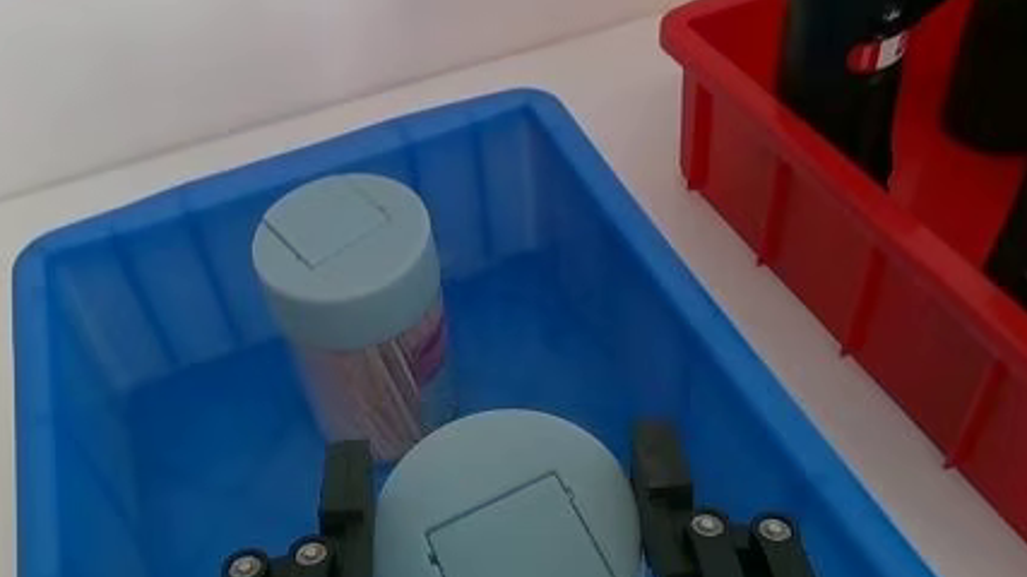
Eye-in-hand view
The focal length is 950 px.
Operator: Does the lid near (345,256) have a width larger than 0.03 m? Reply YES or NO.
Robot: YES
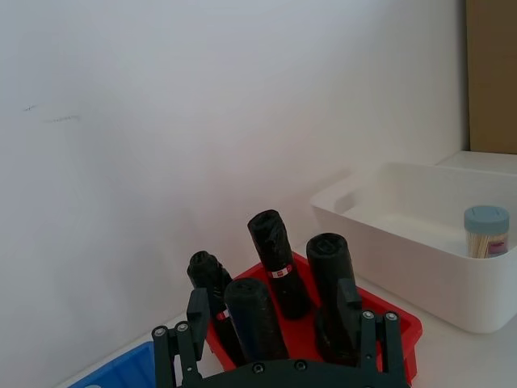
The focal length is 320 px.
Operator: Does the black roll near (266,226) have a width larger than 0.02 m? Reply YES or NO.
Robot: YES
